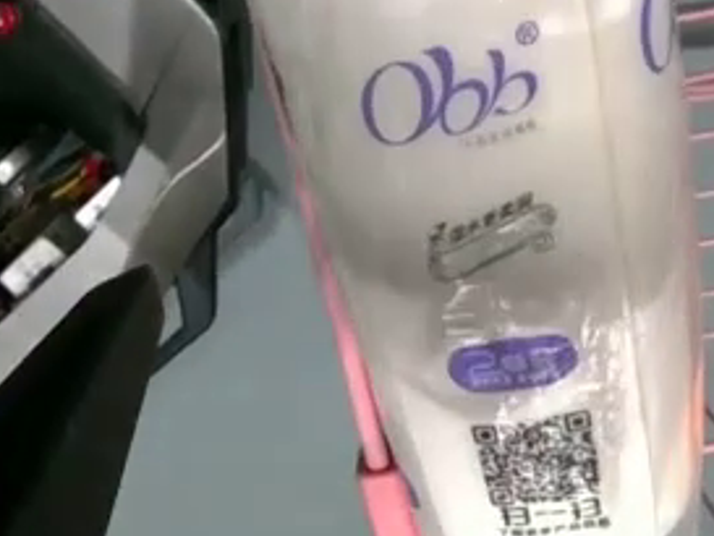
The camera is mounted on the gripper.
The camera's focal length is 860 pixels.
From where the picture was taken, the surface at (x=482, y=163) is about 15.9cm away.
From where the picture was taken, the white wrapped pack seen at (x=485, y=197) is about 16.3cm away.
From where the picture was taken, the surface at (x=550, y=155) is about 15.8cm away.
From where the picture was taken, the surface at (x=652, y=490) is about 19.2cm away.
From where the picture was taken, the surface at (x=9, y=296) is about 82.4cm away.
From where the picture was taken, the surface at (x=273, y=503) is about 96.6cm away.
